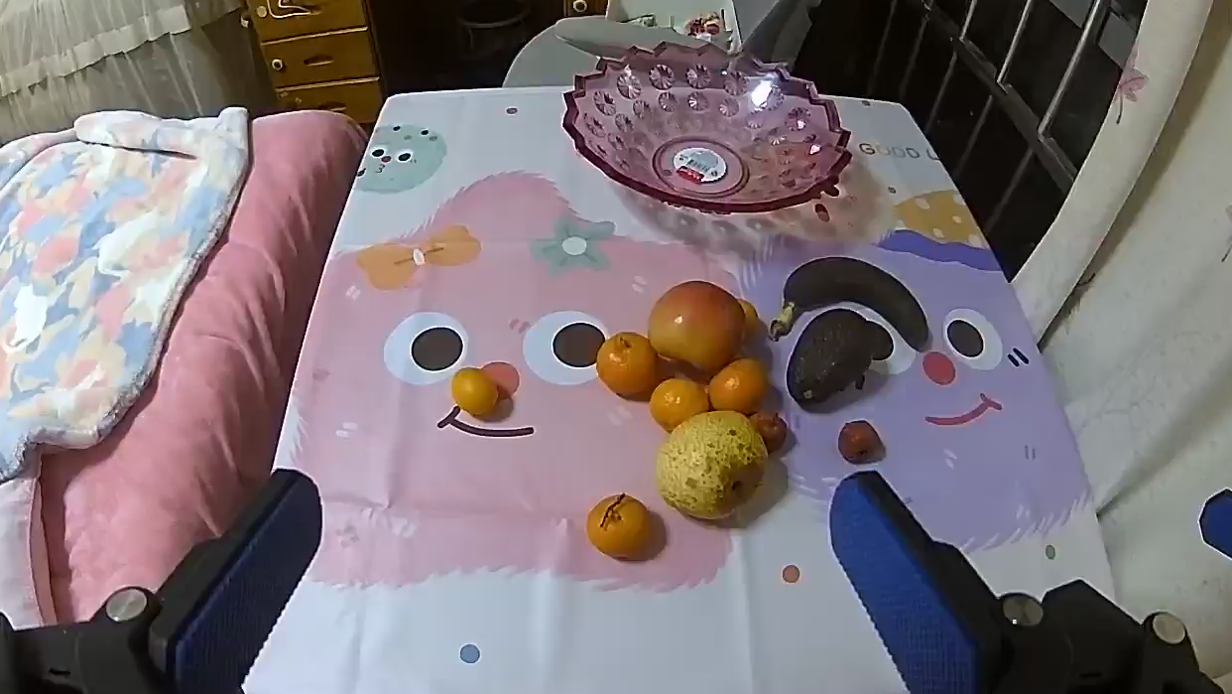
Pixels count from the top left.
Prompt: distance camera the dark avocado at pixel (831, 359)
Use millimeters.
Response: About 401 millimeters.

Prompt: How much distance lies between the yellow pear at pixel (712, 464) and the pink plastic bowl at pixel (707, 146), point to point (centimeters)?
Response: Approximately 38.0 centimeters.

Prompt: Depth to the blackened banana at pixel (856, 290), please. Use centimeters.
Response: 47.2 centimeters or so.

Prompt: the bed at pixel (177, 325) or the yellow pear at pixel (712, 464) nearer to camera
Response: The yellow pear is nearer.

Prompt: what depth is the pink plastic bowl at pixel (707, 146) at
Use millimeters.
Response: The camera is 613 millimeters from the pink plastic bowl at pixel (707, 146).

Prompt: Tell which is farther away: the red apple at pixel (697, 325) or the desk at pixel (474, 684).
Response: The red apple, I'd say.

